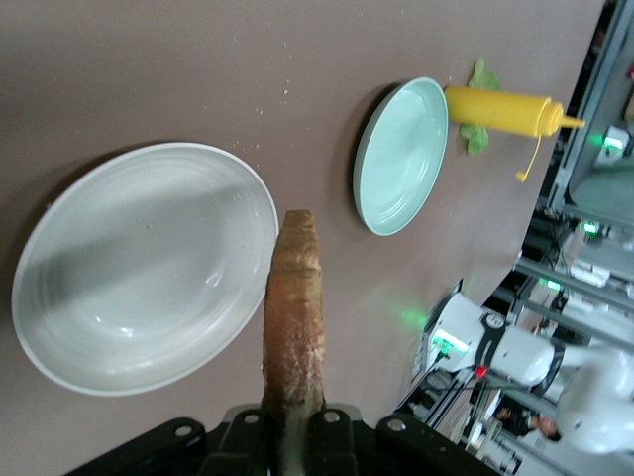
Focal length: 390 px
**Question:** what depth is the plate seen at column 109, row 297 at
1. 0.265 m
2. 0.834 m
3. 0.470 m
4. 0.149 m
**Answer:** 1

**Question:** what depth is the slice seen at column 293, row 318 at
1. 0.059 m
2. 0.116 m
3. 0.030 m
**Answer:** 2

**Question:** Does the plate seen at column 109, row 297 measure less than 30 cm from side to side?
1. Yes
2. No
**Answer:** 1

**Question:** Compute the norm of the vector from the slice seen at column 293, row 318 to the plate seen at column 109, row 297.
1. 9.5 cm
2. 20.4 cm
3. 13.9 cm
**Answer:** 2

